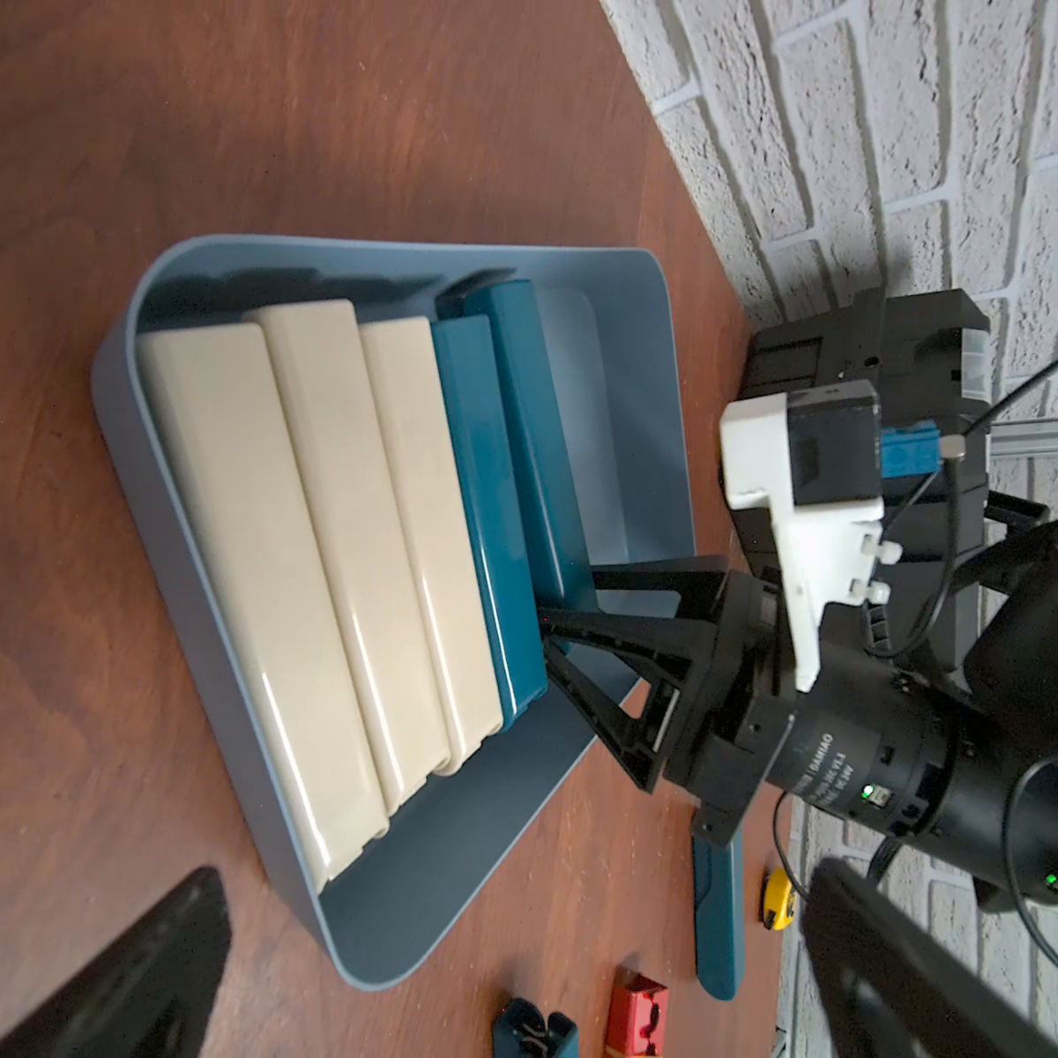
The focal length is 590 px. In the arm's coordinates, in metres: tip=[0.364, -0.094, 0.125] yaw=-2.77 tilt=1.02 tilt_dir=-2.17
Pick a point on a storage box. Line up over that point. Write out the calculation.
Storage box: at (387, 909)
Spot straight below the gripper: (252, 772)
Error right in the picture ≈ 0.049 m
Error up in the picture ≈ -0.053 m
Picture right, in the arm's axes = (cos(yaw), sin(yaw)) = (cos(-2.77), sin(-2.77)) = (-0.932, -0.363)
Picture up, in the arm's axes = (-sin(yaw), cos(yaw)) = (0.363, -0.932)
Move = error right * picture right + error up * picture up = 0.049 * (-0.932, -0.363) + (-0.053) * (0.363, -0.932) = (-0.065, 0.032) m
Goal = tip + move = (0.364, -0.094) + (-0.065, 0.032) = (0.299, -0.062) m
Length of the move = sqrt((-0.065)^2 + 0.032^2) = 0.072 m
Lined up before the move (within 0.02 m)? 0.072 >= 0.02, so no
